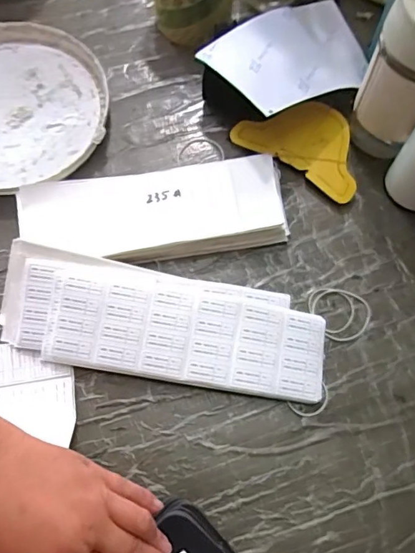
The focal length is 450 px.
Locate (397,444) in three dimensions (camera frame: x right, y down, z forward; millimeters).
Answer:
(174, 155, 397)

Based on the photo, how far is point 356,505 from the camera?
37.7cm

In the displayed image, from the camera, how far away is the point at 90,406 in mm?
413

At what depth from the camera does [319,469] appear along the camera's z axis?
391 millimetres

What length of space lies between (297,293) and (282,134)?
0.180 meters

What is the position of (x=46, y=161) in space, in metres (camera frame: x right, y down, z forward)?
(-0.171, -0.119, 0.504)

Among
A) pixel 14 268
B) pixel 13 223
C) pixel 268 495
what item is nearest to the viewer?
pixel 268 495

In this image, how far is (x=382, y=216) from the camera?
48.9 cm

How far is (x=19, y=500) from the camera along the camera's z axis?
0.256m

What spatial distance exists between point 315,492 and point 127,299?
0.245 metres

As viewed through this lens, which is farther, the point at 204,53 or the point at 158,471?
the point at 204,53

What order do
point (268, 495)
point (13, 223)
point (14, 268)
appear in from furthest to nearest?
point (13, 223)
point (14, 268)
point (268, 495)

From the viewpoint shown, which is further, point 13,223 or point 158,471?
point 13,223

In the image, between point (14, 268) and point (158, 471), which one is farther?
point (14, 268)

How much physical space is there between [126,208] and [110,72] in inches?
7.50

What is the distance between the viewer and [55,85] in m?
0.544

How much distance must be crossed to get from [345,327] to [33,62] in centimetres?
45.9

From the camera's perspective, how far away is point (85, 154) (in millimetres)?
501

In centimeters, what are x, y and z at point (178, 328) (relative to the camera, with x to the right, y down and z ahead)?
(-2.7, 5.1, 42.0)

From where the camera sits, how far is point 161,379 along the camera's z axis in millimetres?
413

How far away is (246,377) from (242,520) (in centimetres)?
12.5

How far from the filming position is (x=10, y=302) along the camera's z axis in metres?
0.440

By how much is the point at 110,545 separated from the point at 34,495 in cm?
5.9
